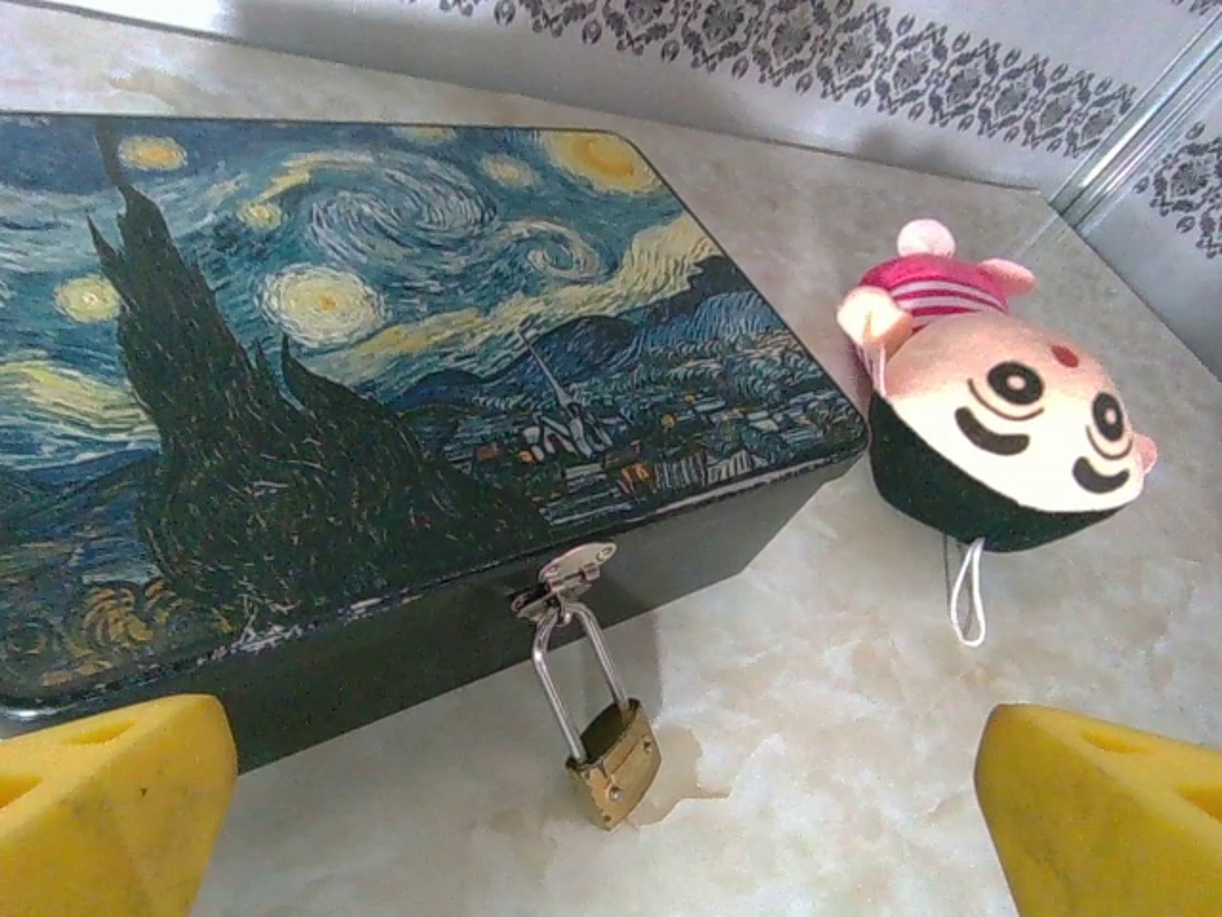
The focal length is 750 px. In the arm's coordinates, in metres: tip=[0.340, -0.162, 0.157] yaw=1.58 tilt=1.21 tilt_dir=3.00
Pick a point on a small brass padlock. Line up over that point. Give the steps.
Small brass padlock: at (613, 761)
Spot straight below the gripper: (486, 856)
Offset right in the picture ≈ 0.048 m
Offset up in the picture ≈ 0.045 m
Picture right, in the arm's axes = (cos(yaw), sin(yaw)) = (cos(1.58), sin(1.58)) = (-0.009, 1.000)
Picture up, in the arm's axes = (-sin(yaw), cos(yaw)) = (-1.000, -0.009)
Move = offset right × picture right + offset up × picture up = 0.048 × (-0.009, 1.000) + 0.045 × (-1.000, -0.009) = (-0.045, 0.048) m
New position = tip + move = (0.340, -0.162) + (-0.045, 0.048) = (0.295, -0.114) m
Distance to move = √((-0.045)² + 0.048²) = 0.066 m
Already lined up (within 0.02 m)? 0.066 ≥ 0.02, so no
